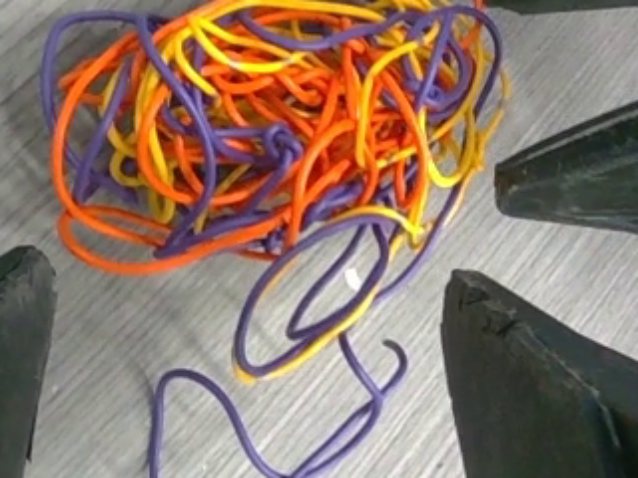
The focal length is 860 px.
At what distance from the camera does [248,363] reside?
7.83 inches

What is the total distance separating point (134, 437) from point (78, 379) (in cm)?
2.0

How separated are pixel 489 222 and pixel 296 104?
0.291 ft

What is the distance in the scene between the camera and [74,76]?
164 mm

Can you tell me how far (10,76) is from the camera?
162 millimetres

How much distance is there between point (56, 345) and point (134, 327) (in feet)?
0.06

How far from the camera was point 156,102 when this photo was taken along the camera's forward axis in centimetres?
16.5

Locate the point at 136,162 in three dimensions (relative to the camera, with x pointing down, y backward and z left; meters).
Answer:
(-0.015, -0.169, 0.037)

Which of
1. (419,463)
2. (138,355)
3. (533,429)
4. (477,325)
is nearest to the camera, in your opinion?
(533,429)

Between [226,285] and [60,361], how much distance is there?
1.61 inches

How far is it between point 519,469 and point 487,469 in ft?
0.04

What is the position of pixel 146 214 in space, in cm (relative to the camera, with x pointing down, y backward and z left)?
(-0.5, -17.9, 3.6)

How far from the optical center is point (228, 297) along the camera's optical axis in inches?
7.80

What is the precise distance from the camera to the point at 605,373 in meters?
0.10

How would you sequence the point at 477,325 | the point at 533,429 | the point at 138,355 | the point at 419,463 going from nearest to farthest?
the point at 533,429
the point at 477,325
the point at 138,355
the point at 419,463

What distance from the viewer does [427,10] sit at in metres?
0.19

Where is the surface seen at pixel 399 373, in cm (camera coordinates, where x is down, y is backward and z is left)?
(3.5, -23.1, -2.0)

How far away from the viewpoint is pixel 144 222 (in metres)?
0.18

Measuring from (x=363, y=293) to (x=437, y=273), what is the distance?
0.03 meters

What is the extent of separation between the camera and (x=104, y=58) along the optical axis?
165mm

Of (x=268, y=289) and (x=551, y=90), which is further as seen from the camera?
(x=551, y=90)

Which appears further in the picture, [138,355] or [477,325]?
[138,355]

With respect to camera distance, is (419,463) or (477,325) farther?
(419,463)
